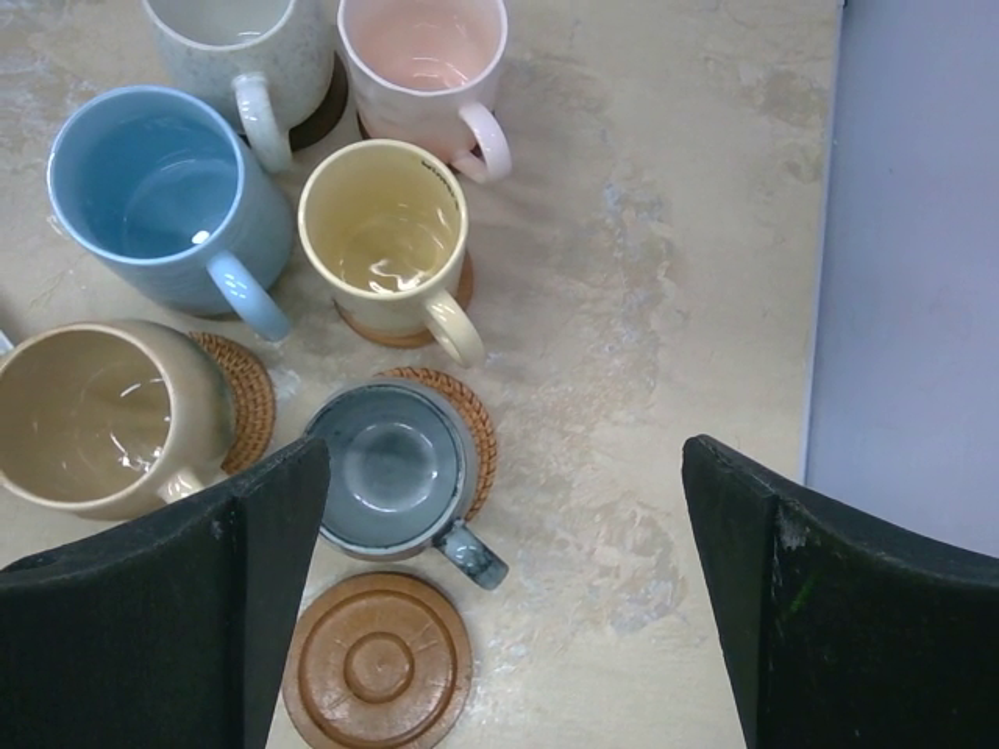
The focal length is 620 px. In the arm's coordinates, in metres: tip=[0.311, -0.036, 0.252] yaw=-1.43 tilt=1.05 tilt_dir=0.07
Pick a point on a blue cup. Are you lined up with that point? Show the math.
Blue cup: pixel (158, 188)
Spot straight below the gripper: (472, 464)
Error right in the picture ≈ -0.187 m
Error up in the picture ≈ 0.166 m
Picture right, in the arm's axes = (cos(yaw), sin(yaw)) = (cos(-1.43), sin(-1.43)) = (0.140, -0.990)
Picture up, in the arm's axes = (-sin(yaw), cos(yaw)) = (0.990, 0.140)
Move = error right · picture right + error up · picture up = -0.187 · (0.140, -0.990) + 0.166 · (0.990, 0.140) = (0.138, 0.208) m
Goal = tip + move = (0.311, -0.036) + (0.138, 0.208) = (0.449, 0.172) m
Length of the move = √(0.138² + 0.208²) = 0.250 m
Lined up (within 0.02 m)? 0.250 ≥ 0.02, so no
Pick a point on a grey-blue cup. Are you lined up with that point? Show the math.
Grey-blue cup: pixel (403, 459)
Spot straight below the gripper: (472, 464)
Error right in the picture ≈ -0.038 m
Error up in the picture ≈ 0.005 m
Picture right, in the arm's axes = (cos(yaw), sin(yaw)) = (cos(-1.43), sin(-1.43)) = (0.140, -0.990)
Picture up, in the arm's axes = (-sin(yaw), cos(yaw)) = (0.990, 0.140)
Move = error right · picture right + error up · picture up = -0.038 · (0.140, -0.990) + 0.005 · (0.990, 0.140) = (0.000, 0.038) m
Goal = tip + move = (0.311, -0.036) + (0.000, 0.038) = (0.311, 0.002) m
Length of the move = √(0.000² + 0.038²) = 0.038 m
Lined up (within 0.02 m)? 0.038 ≥ 0.02, so no
